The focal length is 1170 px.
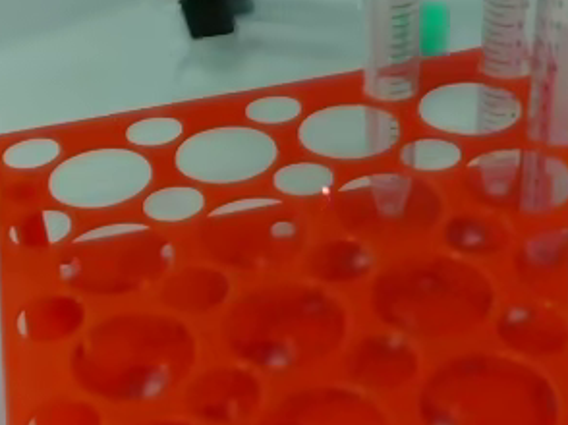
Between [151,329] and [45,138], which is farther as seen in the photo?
[45,138]

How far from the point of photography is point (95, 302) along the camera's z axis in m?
0.288

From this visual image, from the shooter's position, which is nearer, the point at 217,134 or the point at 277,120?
the point at 277,120

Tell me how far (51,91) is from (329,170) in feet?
0.624

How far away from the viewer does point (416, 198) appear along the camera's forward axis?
0.318 m

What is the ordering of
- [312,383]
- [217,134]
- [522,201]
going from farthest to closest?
[217,134] > [522,201] > [312,383]

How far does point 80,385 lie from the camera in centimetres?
27.0

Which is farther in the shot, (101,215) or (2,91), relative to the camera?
(2,91)

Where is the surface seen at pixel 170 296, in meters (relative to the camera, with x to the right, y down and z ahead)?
(-0.028, 0.021, 0.294)

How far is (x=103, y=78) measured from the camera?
1.582ft

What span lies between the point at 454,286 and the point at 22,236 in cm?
11.6

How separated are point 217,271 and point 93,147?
0.218ft

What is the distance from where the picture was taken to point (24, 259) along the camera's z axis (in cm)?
30.2

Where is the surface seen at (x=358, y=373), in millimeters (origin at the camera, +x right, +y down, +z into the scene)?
(17, 37, 271)

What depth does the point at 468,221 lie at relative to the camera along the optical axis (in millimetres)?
308

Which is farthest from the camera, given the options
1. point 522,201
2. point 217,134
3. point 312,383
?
point 217,134

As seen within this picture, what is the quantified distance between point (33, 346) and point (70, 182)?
0.156 m

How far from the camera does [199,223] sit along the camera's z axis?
1.015 feet

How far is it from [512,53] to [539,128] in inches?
1.17

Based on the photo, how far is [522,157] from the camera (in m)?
0.326

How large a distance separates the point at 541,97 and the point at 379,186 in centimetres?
5.0

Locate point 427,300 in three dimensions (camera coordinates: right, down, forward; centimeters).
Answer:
(3.6, 2.2, 29.5)

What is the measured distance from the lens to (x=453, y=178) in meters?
0.318
